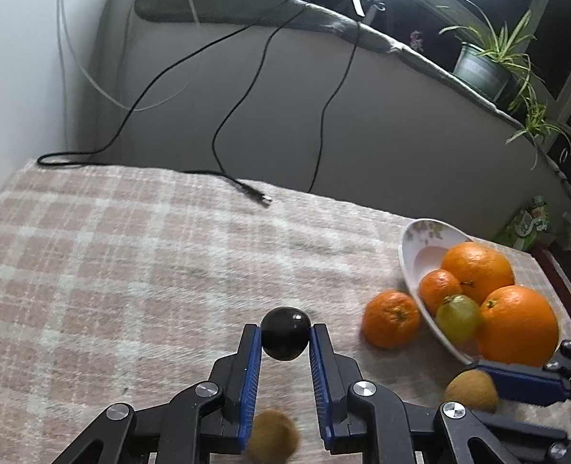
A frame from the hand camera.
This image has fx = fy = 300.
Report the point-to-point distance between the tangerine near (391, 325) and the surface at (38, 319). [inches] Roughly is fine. About 8 inches
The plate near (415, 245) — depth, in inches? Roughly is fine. About 10 inches
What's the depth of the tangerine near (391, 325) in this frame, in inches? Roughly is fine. About 7 inches
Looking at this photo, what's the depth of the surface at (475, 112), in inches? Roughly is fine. About 21 inches
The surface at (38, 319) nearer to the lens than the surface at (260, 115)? Yes
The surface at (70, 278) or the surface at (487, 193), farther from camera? The surface at (487, 193)
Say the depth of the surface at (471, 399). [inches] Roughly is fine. About 3 inches
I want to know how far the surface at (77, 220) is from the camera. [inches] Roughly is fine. About 7 inches
